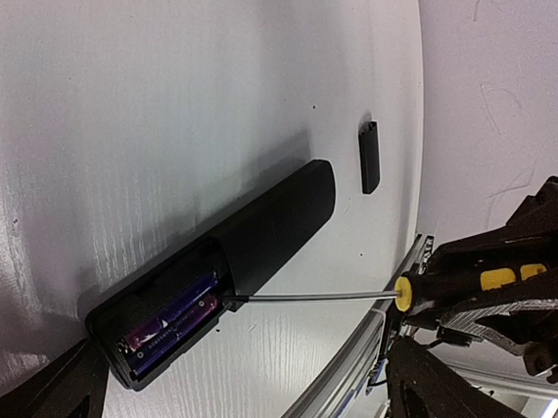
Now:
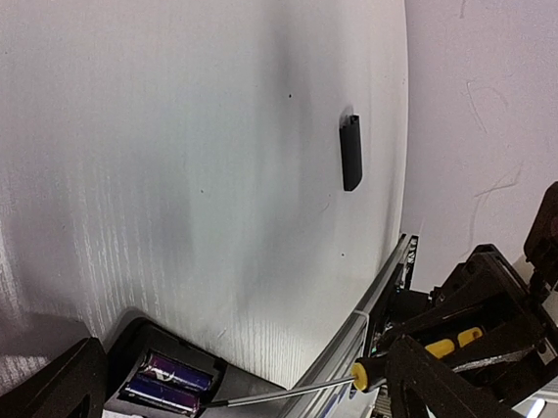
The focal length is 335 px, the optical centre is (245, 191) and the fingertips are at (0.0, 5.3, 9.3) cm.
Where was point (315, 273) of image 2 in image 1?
[335, 272]
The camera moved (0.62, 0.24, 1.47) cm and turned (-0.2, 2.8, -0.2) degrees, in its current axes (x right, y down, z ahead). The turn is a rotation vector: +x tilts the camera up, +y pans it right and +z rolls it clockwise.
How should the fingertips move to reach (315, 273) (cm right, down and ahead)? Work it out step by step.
In image 1: (335, 272)
Lens distortion: small
Corrected for the turn = (335, 272) rotated by (0.2, -2.8, 0.2) degrees = (317, 270)
Shift in y = 270 - 273 = -3 px, too small to triangulate
Estimated depth ≈ 24.3 cm
Right of the camera ≈ 5.3 cm
Down from the camera ≈ 6.2 cm
From the fingertips = (right, down, depth) - fingertips = (5.3, 6.2, 24.3) - (0.0, 5.3, 9.3) = (5.3, 0.9, 15.0) cm
If I closed now, would that point be between the fingertips? no
